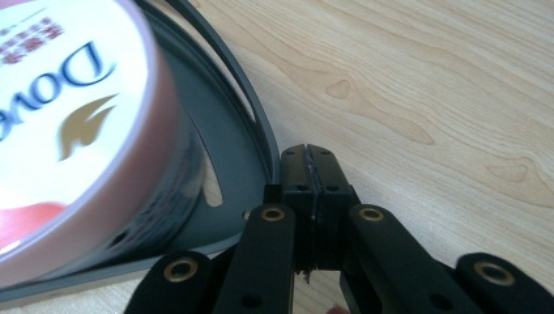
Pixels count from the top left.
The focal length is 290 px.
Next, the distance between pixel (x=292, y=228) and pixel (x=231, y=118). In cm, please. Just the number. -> 9.4
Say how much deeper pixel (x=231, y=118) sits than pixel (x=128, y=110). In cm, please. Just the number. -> 7.7
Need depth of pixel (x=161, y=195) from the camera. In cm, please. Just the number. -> 9.6
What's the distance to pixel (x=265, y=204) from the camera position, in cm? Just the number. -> 7.9
